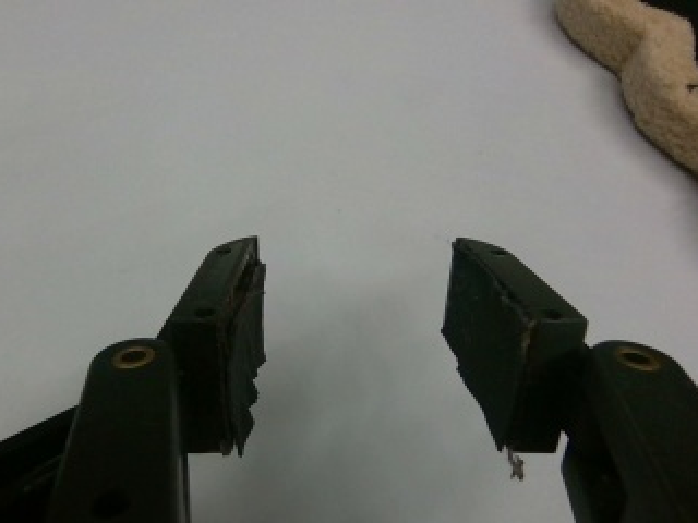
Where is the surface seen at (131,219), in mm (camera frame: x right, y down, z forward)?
(-86, -17, 182)

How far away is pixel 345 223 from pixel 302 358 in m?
0.061

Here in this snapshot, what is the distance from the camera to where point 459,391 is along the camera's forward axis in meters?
0.156

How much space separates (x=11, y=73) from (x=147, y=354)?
0.237 m

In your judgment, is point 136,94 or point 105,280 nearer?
point 105,280

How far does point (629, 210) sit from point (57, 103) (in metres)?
0.266

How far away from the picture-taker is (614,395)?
0.217 ft

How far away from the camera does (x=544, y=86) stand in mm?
263

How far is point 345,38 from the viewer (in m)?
0.272

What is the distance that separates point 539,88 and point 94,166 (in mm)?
227

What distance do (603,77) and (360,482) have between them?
25.6 centimetres

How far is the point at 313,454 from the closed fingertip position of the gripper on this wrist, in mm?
57

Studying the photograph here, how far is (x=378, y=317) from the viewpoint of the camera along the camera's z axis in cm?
16.9

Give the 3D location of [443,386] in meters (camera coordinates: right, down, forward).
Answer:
(0.030, 0.041, 0.157)

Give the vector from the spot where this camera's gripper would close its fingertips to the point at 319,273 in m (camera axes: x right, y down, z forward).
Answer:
(-0.012, -0.003, 0.063)

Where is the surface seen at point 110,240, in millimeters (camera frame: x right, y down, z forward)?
(-91, -8, 174)

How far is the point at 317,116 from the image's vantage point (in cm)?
22.9

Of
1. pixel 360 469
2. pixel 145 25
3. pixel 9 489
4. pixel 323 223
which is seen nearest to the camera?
pixel 9 489

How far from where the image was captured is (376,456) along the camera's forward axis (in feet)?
0.464

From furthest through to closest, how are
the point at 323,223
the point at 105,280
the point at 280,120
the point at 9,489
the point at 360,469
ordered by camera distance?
the point at 280,120
the point at 323,223
the point at 105,280
the point at 360,469
the point at 9,489

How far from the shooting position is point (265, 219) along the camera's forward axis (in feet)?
0.620

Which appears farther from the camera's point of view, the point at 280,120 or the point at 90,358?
the point at 280,120

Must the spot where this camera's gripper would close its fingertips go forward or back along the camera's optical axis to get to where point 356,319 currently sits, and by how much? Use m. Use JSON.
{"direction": "forward", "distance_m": 0.054}

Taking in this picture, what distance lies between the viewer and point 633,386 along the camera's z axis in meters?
0.067

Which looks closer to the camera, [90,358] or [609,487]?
[609,487]

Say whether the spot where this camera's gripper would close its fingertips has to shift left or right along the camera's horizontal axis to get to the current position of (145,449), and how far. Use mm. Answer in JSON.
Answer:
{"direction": "left", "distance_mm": 24}

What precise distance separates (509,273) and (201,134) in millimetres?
169
